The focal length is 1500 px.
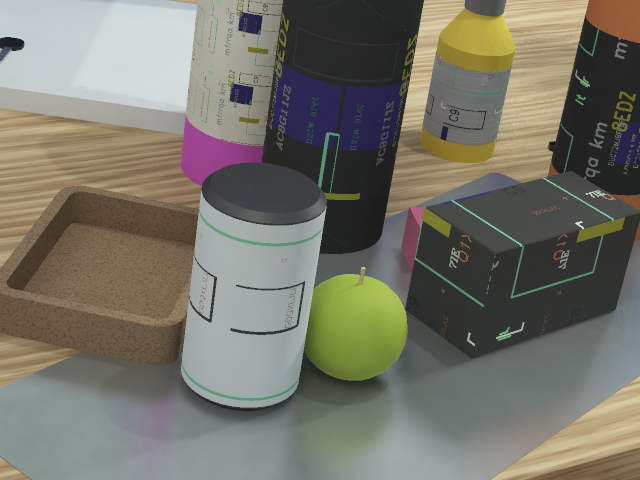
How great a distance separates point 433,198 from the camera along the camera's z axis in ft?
3.55

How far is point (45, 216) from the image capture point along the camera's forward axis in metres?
0.93

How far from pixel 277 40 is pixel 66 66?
0.24m

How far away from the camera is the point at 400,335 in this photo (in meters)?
0.84

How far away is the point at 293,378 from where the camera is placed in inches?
32.39

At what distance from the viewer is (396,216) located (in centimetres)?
105.0

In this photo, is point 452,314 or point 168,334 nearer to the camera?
point 168,334

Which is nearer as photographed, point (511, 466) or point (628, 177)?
point (511, 466)

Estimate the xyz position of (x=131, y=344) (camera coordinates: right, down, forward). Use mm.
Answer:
(-105, 58, 839)

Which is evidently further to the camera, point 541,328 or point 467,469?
point 541,328

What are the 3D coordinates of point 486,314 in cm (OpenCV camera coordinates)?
(9.8, 4.4, 88.5)

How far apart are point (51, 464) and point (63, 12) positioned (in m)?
0.60

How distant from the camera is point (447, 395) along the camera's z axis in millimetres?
859

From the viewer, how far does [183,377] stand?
2.715 ft

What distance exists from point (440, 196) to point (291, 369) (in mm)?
308

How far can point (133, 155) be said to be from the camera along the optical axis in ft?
3.54

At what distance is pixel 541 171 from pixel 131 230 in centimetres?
34.8
